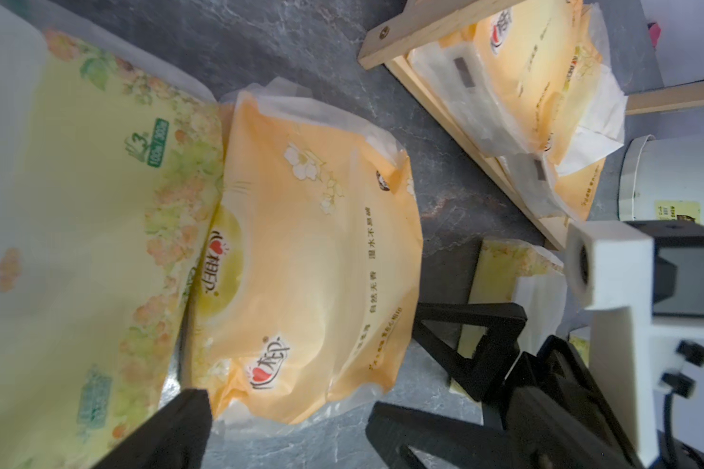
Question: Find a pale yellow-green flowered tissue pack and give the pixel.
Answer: 65,239

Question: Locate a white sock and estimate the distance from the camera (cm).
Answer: Not in the image

